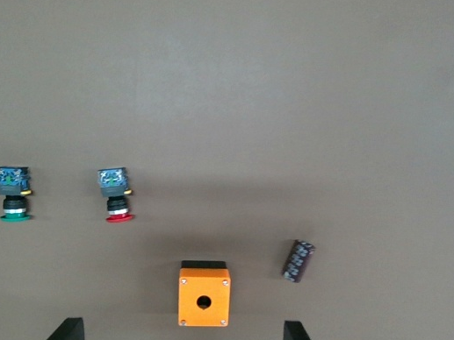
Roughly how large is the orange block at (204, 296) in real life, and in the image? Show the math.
True size ≈ 9.6 cm
Edges: (204, 261), (204, 326)
Size in the image = 326 − 261 = 65 px
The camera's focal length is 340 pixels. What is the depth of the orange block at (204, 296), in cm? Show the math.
Depth = focal length × true size / size in the image = 340 × 9.6 / 65 = 50.2 cm
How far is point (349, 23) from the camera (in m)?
0.467
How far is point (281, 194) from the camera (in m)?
0.519
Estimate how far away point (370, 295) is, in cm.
56.8
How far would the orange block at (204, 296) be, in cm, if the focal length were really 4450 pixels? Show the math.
Depth = focal length × true size / size in the image = 4450 × 9.6 / 65 = 657.2 cm
